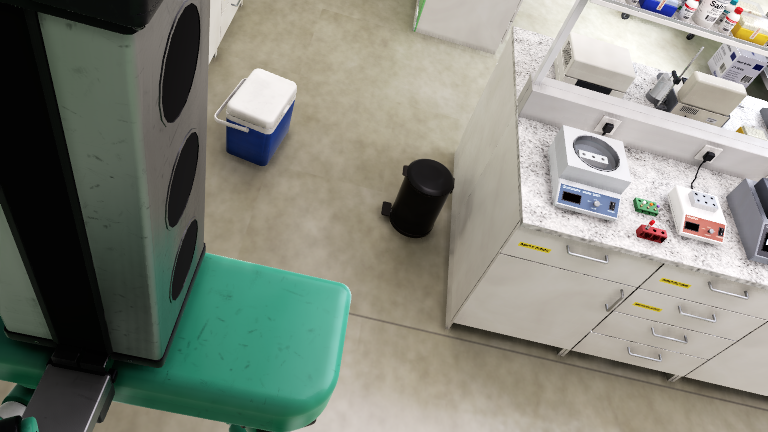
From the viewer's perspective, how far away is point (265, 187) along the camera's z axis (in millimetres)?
3152

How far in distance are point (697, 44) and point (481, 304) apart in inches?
164.09

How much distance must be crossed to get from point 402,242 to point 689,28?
164.3cm

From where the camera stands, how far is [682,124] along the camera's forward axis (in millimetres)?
2579

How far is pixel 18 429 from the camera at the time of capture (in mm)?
439

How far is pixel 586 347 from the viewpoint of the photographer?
9.266ft

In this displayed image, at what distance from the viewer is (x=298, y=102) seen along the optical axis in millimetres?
3625

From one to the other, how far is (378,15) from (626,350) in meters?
2.925

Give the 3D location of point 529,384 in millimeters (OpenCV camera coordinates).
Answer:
(686, 794, 2808)

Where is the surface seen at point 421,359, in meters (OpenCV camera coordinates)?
(0.173, 0.662, 2.750)

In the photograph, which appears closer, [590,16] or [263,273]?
[263,273]

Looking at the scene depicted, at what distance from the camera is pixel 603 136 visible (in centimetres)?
238.1

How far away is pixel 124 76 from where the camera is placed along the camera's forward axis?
0.324 m

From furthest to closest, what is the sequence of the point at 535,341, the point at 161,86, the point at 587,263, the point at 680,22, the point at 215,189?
the point at 215,189
the point at 535,341
the point at 587,263
the point at 680,22
the point at 161,86

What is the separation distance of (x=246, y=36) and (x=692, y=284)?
2.990m

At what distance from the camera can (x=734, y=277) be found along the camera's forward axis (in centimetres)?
228.4

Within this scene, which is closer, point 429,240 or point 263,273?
point 263,273

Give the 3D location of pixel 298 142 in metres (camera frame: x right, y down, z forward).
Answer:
(-0.490, -0.421, 3.416)

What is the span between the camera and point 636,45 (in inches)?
201.84

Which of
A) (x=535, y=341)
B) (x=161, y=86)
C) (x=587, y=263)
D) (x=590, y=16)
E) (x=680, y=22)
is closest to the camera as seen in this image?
(x=161, y=86)

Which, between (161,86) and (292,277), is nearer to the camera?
(161,86)

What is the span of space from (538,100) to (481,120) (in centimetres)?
72.5

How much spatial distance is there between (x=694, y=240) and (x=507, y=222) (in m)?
0.741
